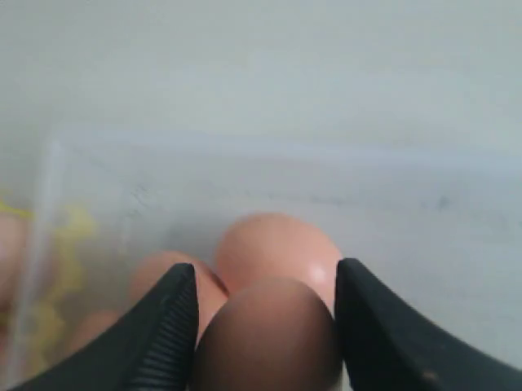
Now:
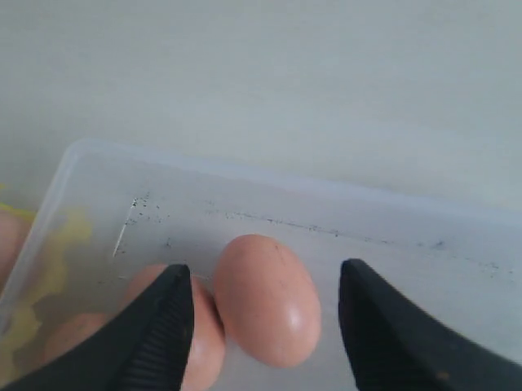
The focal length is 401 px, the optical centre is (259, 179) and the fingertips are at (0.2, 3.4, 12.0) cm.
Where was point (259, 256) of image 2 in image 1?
[260, 234]
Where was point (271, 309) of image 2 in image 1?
[277, 288]
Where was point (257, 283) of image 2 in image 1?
[261, 263]
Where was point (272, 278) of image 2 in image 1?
[277, 257]
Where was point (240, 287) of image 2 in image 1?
[244, 268]
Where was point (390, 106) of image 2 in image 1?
[389, 50]
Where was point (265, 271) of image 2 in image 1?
[268, 249]
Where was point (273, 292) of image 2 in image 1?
[279, 272]
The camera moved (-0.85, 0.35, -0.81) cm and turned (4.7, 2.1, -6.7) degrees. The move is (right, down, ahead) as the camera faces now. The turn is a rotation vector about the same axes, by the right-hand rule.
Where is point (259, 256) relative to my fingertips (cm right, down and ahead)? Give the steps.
Same point in image 1: (260, 234)
Lens distortion: small
Corrected for the turn = (260, 234) rotated by (-4.7, -2.1, 6.7) degrees = (237, 267)
Shift in x = 237 - 259 = -22 px
Pixels from centre = 237 - 259 = -22 px
Depth = (focal length × move right - pixels from centre × move ahead) / shift = (401 × (-0.85) - (-22) × (-0.81)) / (-22) = (-340.85 - 17.82) / (-22) = -358.67 / (-22) = 16.3 cm
Right of the camera = (x - centre x) × depth / focal length = (259 - 259) × 16.3 / 401 = 0.0 cm
Down from the camera = (y - centre y) × depth / focal length = (256 - 179) × 16.3 / 401 = 3.1 cm
Offset = (right, down, depth) - fingertips = (0.0, 3.1, 16.3) - (0.2, 3.4, 12.0) = (-0.2, -0.3, 4.3) cm
Would closing now pinch that exact spot? no
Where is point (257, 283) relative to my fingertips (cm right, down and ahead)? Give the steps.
Same point in image 1: (261, 263)
Lens distortion: small
Corrected for the turn = (261, 263) rotated by (-4.7, -2.1, 6.7) degrees = (234, 297)
Shift in x = 234 - 257 = -23 px
Pixels from centre = 234 - 259 = -25 px
Depth = (focal length × move right - pixels from centre × move ahead) / shift = (401 × (-0.85) - (-25) × (-0.81)) / (-23) = (-340.85 - 20.25) / (-23) = -361.1 / (-23) = 15.7 cm
Right of the camera = (x - centre x) × depth / focal length = (257 - 259) × 15.7 / 401 = -0.1 cm
Down from the camera = (y - centre y) × depth / focal length = (283 - 179) × 15.7 / 401 = 4.1 cm
Offset = (right, down, depth) - fingertips = (-0.1, 4.1, 15.7) - (0.2, 3.4, 12.0) = (-0.3, 0.7, 3.7) cm
Would closing now pinch that exact spot? no
